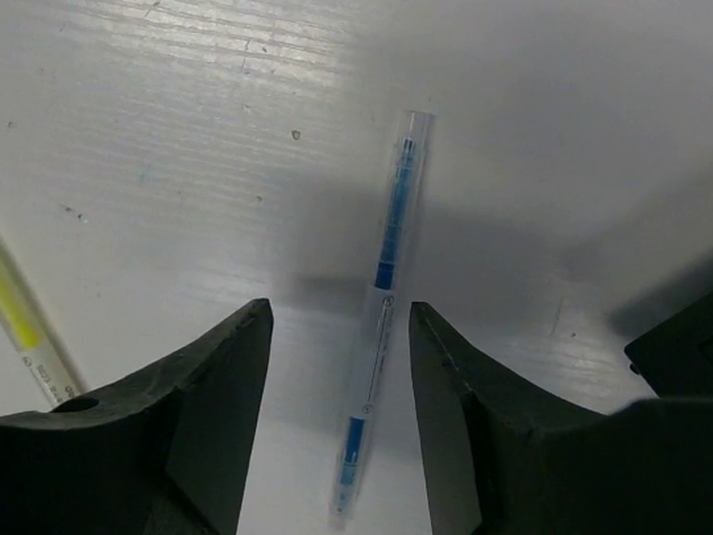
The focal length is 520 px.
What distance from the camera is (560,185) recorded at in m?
0.15

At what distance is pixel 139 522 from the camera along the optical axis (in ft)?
0.22

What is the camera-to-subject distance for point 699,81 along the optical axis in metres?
0.14

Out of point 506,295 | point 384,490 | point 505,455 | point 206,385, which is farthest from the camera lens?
point 384,490

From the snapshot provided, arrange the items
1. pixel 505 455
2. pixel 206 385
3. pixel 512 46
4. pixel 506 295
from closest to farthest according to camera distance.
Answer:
pixel 505 455
pixel 206 385
pixel 512 46
pixel 506 295

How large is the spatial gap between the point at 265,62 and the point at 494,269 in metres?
0.09

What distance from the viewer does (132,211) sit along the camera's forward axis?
16.2 cm

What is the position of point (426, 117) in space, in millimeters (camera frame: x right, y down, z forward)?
(20, -43, 148)

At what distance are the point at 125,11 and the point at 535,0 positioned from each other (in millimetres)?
114

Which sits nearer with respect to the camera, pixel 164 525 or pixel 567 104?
pixel 164 525

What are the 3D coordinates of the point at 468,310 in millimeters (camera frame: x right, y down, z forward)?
(36, 14, 168)

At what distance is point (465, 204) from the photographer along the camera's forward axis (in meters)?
0.16

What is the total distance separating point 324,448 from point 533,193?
11.5 centimetres

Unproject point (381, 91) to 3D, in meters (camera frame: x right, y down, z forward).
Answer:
(0.007, -0.050, 0.146)

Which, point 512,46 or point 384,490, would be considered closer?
point 512,46

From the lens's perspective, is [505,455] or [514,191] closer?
[505,455]

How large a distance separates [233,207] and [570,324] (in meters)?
0.11

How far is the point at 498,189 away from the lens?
154 millimetres

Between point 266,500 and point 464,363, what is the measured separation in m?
0.14

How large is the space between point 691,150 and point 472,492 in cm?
13.1

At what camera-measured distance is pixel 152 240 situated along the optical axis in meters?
0.17

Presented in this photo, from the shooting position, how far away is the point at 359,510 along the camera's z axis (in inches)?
7.83

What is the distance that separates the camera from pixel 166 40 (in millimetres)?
144
